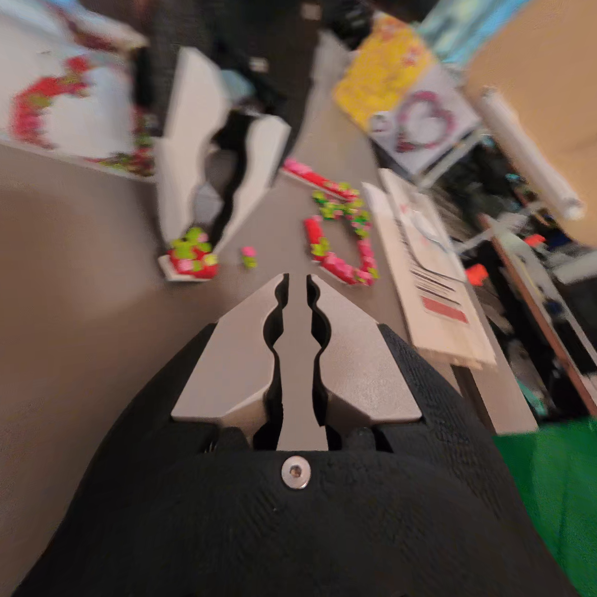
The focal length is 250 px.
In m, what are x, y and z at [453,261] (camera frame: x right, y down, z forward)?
(0.289, -0.070, 0.469)

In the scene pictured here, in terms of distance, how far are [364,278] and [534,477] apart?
0.689ft

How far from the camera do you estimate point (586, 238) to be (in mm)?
314

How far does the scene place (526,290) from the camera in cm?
123.9

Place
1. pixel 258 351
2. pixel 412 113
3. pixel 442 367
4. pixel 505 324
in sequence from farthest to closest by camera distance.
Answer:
pixel 505 324
pixel 412 113
pixel 442 367
pixel 258 351

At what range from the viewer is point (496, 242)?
54.43 inches

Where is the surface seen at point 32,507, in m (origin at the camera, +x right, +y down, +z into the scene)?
(-0.105, 0.082, 0.098)

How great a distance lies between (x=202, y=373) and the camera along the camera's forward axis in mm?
76

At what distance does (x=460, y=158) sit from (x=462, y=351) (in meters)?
5.156

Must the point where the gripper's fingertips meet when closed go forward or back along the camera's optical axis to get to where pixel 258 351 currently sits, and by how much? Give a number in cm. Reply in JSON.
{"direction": "back", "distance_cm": 6.9}

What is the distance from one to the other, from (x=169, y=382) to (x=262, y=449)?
0.107m

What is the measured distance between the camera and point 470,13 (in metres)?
4.648

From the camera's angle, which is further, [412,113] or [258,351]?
[412,113]

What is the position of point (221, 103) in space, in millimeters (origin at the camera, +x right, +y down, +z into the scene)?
(-41, -103, 133)

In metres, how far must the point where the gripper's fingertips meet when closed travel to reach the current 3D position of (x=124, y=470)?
0.117

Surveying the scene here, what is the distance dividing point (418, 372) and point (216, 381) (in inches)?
2.39

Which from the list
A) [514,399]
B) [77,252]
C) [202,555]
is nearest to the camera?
[202,555]

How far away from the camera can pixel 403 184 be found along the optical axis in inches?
19.67

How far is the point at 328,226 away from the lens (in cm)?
29.8

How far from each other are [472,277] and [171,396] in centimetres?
335.7

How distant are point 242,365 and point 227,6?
158 millimetres

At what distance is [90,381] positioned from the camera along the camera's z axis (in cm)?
12.4

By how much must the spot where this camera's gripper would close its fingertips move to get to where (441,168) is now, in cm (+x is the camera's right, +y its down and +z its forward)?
(25.8, -21.9, 29.6)

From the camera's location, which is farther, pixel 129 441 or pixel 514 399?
pixel 514 399

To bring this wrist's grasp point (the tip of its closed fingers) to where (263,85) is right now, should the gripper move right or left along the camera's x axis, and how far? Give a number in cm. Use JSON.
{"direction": "left", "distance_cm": 2.0}

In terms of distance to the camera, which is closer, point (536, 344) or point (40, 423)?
point (40, 423)

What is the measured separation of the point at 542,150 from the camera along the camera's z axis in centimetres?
33.1
